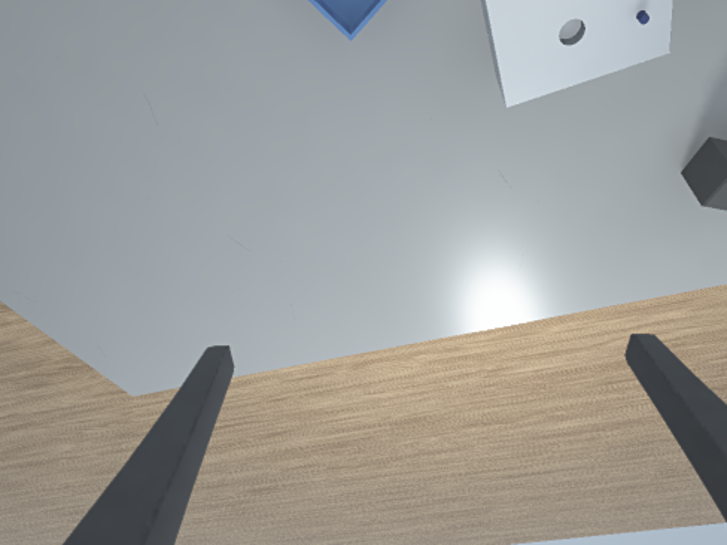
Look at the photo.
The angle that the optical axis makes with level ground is 43°.
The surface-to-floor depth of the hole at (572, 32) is 1 cm.
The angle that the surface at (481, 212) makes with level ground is 0°.
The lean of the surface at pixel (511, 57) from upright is 90°.
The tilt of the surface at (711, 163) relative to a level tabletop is 90°.
